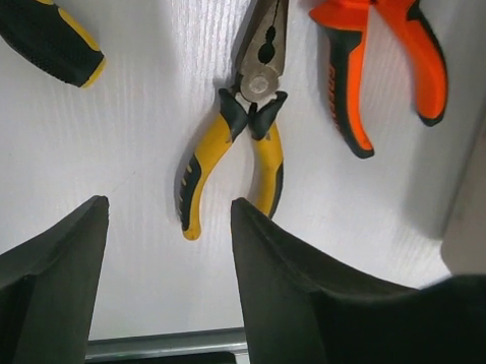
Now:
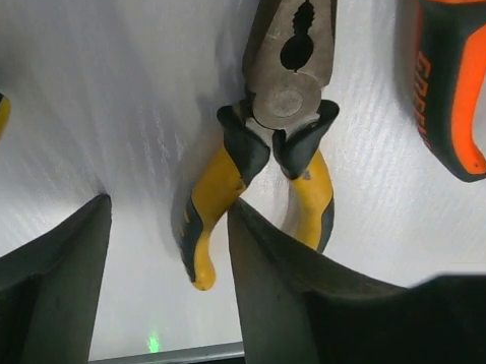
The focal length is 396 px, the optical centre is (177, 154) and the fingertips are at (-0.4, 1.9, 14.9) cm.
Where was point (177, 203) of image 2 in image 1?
[181, 157]
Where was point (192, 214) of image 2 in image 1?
[194, 164]
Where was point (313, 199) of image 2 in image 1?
[271, 159]
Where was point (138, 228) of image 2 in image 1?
[148, 169]
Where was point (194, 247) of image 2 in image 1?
[192, 194]
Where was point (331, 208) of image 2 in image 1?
[282, 170]
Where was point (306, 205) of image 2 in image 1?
[267, 163]
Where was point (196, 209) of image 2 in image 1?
[197, 160]
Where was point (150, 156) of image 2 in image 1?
[171, 115]
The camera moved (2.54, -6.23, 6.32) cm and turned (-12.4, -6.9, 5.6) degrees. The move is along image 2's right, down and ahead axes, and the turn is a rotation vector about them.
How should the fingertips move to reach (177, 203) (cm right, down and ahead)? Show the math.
In image 1: (181, 157)
Lens distortion: small
With the camera's turn undone = (181, 157) rotated by (12.4, 6.9, -5.6) degrees = (226, 67)
Shift in y = 67 - 203 = -136 px
Pixels from centre = 67 - 154 = -87 px
Depth = (focal length * move down - pixels from centre * move ahead) / shift = (396 * (-6.23) - (-87) * 6.32) / (-136) = (-2467.08 - (-549.84)) / (-136) = -1917.24 / (-136) = 14.1 cm
Right of the camera = (x - centre x) * depth / focal length = (177 - 177) * 14.1 / 396 = 0.0 cm
Down from the camera = (y - centre y) * depth / focal length = (203 - 154) * 14.1 / 396 = 1.7 cm
Offset = (right, down, depth) - fingertips = (0.0, 1.7, 14.1) - (-0.4, 1.9, 14.9) = (0.4, -0.2, -0.8) cm
Between the fingers? yes
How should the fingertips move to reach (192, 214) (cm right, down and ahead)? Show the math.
In image 1: (194, 164)
Lens distortion: small
With the camera's turn undone = (194, 164) rotated by (12.4, 6.9, -5.6) degrees = (240, 73)
Shift in y = 73 - 214 = -141 px
Pixels from centre = 73 - 154 = -81 px
Depth = (focal length * move down - pixels from centre * move ahead) / shift = (396 * (-6.23) - (-81) * 6.32) / (-141) = (-2467.08 - (-511.92)) / (-141) = -1955.16 / (-141) = 13.9 cm
Right of the camera = (x - centre x) * depth / focal length = (192 - 177) * 13.9 / 396 = 0.5 cm
Down from the camera = (y - centre y) * depth / focal length = (214 - 154) * 13.9 / 396 = 2.1 cm
Offset = (right, down, depth) - fingertips = (0.5, 2.1, 13.9) - (-0.4, 1.9, 14.9) = (0.9, 0.2, -1.0) cm
Between the fingers? yes
